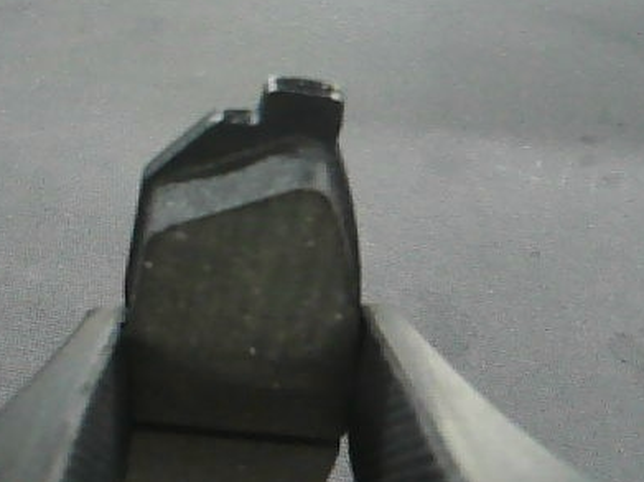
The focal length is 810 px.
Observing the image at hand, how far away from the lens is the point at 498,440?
0.087 meters

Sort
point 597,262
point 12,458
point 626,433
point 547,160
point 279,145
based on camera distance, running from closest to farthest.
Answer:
point 12,458 → point 279,145 → point 626,433 → point 597,262 → point 547,160

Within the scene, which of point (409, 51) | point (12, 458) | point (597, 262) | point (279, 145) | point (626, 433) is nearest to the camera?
point (12, 458)

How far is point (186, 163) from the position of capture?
0.384 feet

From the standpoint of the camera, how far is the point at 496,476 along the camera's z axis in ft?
0.260

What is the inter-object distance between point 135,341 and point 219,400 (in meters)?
0.016

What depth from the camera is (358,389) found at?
4.60 inches

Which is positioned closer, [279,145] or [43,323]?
[279,145]

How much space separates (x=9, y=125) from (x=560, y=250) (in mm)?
392

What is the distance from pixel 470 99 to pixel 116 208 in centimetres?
31.1

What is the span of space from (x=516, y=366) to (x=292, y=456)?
1.146ft

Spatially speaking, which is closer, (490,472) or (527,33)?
(490,472)

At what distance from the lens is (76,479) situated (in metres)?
0.083

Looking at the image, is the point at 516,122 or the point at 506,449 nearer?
the point at 506,449

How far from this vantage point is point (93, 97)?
65.7cm

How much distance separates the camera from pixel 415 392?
0.097 m

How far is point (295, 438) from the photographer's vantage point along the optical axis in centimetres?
12.6

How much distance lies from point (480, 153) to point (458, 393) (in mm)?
539

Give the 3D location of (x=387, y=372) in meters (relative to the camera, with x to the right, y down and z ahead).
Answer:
(0.008, 0.016, 0.103)

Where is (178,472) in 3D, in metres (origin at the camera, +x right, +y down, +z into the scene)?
(-0.022, 0.035, 0.127)

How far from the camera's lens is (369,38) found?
0.762 metres

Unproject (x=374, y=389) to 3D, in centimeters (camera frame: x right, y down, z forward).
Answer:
(0.7, 1.9, 10.9)

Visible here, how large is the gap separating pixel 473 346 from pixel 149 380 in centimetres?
36.9
